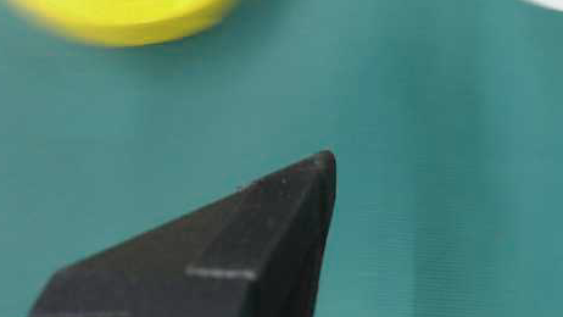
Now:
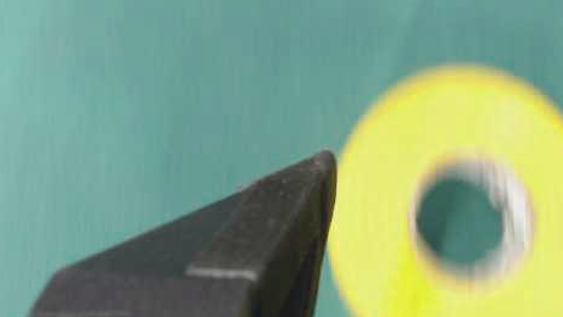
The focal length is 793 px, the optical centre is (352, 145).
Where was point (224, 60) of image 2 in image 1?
out of view
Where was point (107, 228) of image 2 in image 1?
out of view
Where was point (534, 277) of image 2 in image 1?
out of view
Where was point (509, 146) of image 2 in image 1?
out of view
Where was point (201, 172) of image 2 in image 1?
out of view
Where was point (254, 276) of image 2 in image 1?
on the gripper
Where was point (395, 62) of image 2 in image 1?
out of view
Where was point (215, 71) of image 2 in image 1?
out of view
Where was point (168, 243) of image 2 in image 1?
on the gripper
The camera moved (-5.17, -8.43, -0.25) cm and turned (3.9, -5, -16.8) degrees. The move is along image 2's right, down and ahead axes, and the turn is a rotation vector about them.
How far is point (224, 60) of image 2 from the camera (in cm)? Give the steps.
Same point in image 1: out of view, so can't triangulate
Depth ≈ 23.1 cm
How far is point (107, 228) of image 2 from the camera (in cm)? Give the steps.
Same point in image 1: out of view, so can't triangulate
Depth ≈ 21.6 cm
